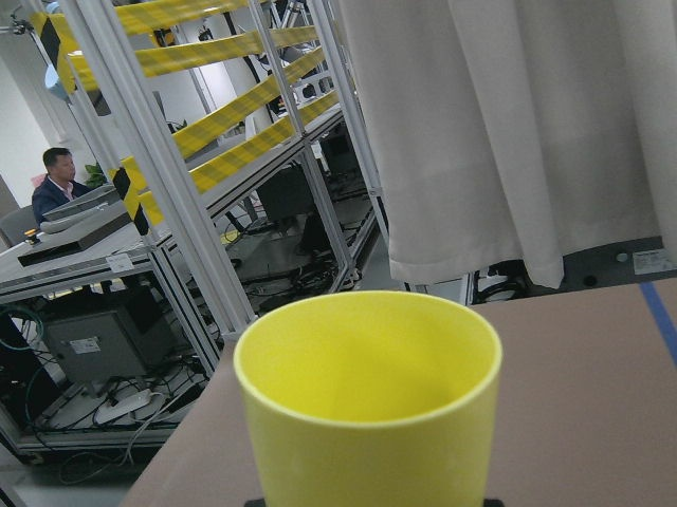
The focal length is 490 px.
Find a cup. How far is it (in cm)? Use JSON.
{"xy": [370, 386], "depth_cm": 16.4}
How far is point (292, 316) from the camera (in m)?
0.157
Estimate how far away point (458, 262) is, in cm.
110.4
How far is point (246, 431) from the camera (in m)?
0.422
